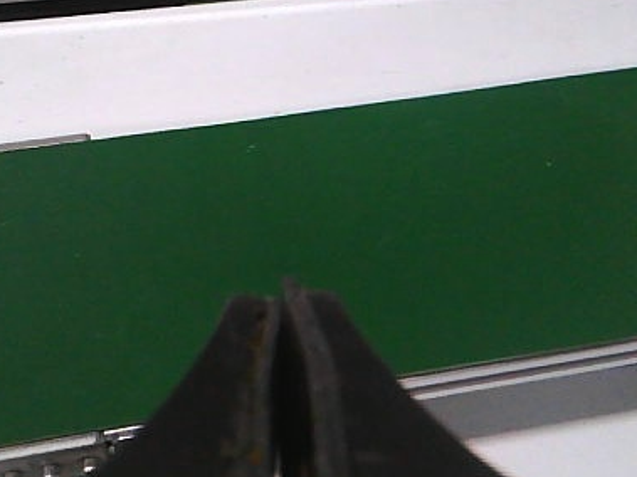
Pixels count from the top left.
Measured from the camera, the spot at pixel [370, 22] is 56 cm away.
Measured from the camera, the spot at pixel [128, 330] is 34 cm away.
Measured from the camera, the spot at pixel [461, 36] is 56 cm away.
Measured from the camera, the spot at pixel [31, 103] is 50 cm away.
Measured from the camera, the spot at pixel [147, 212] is 37 cm away.
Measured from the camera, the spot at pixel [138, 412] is 32 cm away.
